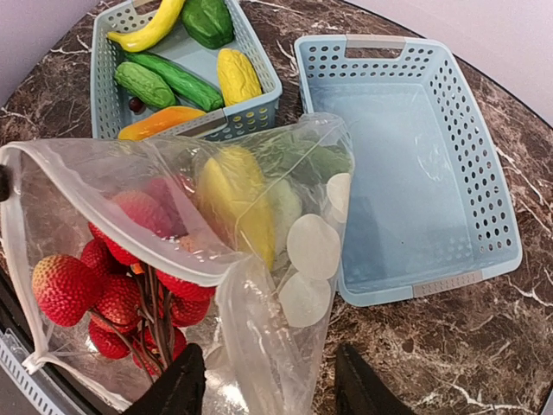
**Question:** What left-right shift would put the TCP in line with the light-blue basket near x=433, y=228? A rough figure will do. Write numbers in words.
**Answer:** right twenty centimetres

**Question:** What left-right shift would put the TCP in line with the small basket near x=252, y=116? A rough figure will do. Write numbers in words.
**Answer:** left two centimetres

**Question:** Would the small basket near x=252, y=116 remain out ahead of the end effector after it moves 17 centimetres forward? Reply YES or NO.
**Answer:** YES

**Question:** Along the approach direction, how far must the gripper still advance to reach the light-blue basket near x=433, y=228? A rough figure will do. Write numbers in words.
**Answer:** twenty-two centimetres

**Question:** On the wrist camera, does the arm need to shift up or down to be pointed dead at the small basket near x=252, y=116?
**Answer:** up

